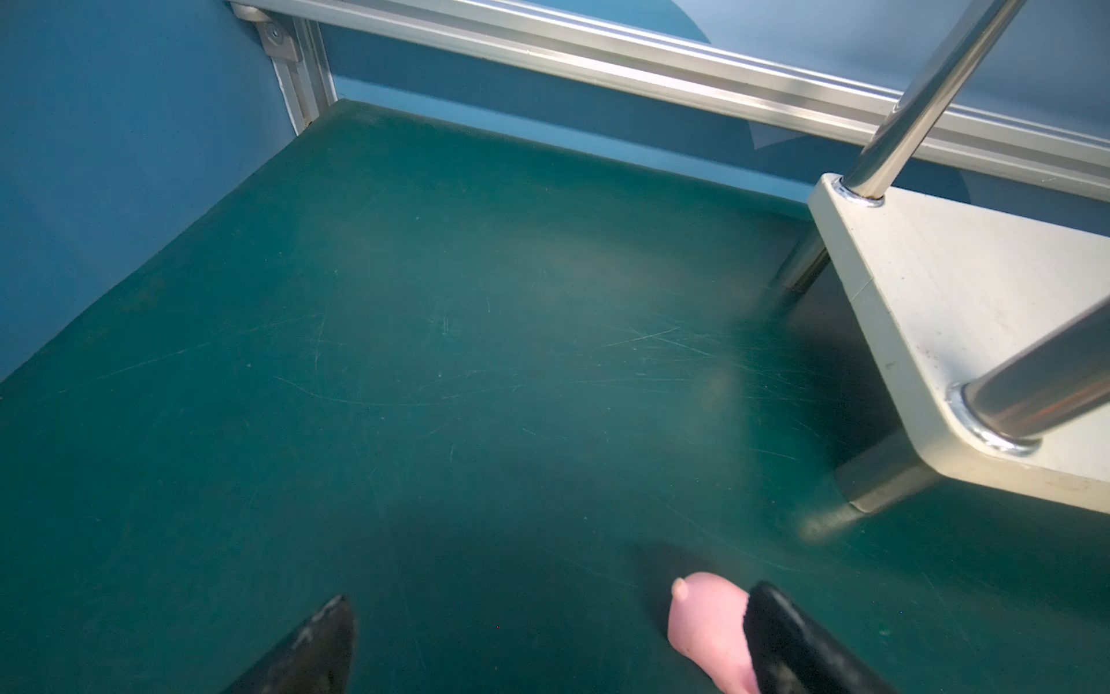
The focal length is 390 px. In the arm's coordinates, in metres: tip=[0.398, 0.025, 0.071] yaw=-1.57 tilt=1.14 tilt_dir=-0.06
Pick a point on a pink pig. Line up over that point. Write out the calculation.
Pink pig: pixel (707, 601)
Where the gripper would land: (519, 647)
Gap right in the picture ~ 0.064 m
Gap up in the picture ~ 0.010 m
Picture right, in the arm's axes = (cos(yaw), sin(yaw)) = (cos(-1.57), sin(-1.57)) = (0.001, -1.000)
Picture up, in the arm's axes = (-sin(yaw), cos(yaw)) = (1.000, 0.001)
Move = gap right * picture right + gap up * picture up = 0.064 * (0.001, -1.000) + 0.010 * (1.000, 0.001) = (0.010, -0.064) m
Goal = tip + move = (0.398, 0.025) + (0.010, -0.064) = (0.408, -0.039) m
Length of the move = sqrt(0.010**2 + (-0.064)**2) = 0.065 m
Lined up before moving (within 0.02 m)? 0.065 >= 0.02, so no
